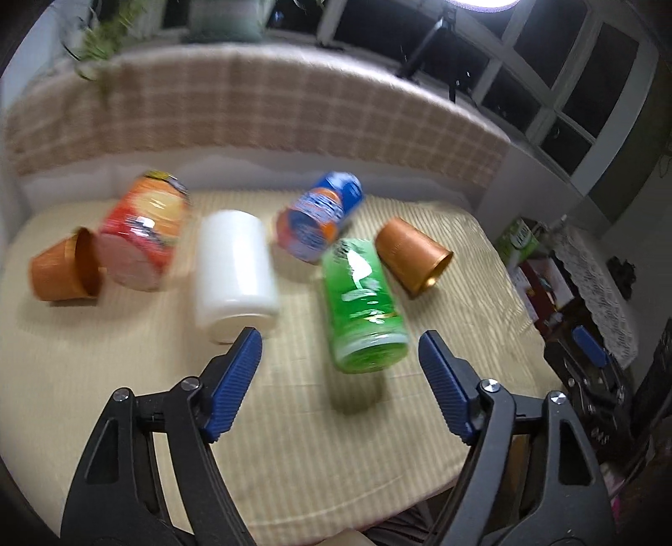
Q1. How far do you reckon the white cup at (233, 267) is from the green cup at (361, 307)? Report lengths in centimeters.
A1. Approximately 10.4cm.

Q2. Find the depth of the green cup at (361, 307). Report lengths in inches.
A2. 8.1in or so.

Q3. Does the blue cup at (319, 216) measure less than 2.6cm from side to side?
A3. no

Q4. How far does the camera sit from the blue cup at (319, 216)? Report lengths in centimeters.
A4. About 25.2cm from the camera.

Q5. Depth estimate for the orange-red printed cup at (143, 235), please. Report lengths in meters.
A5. Roughly 0.165m from the viewpoint.

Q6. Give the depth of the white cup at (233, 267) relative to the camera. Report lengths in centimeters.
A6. 17.9cm.

